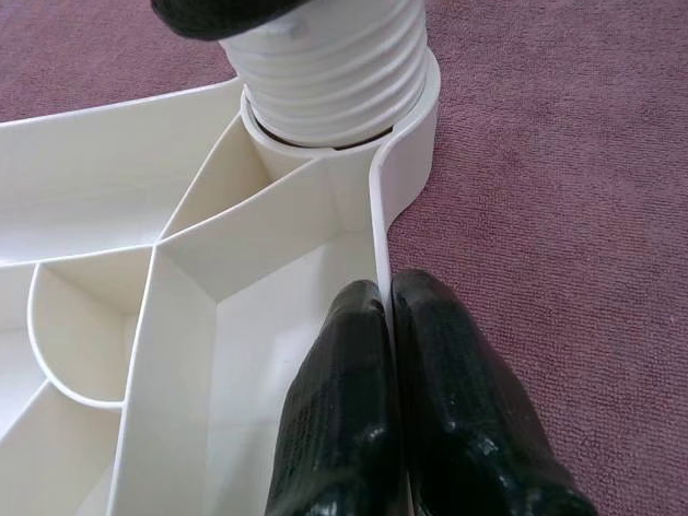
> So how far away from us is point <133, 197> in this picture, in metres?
Roughly 0.189 m
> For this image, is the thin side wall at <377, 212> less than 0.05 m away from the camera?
Nope
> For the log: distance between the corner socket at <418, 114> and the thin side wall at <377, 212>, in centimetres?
Roughly 3.0 cm
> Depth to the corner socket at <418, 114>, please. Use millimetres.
Roughly 119 mm
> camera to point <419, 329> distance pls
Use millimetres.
Roughly 70 mm
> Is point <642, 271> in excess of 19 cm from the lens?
Nope
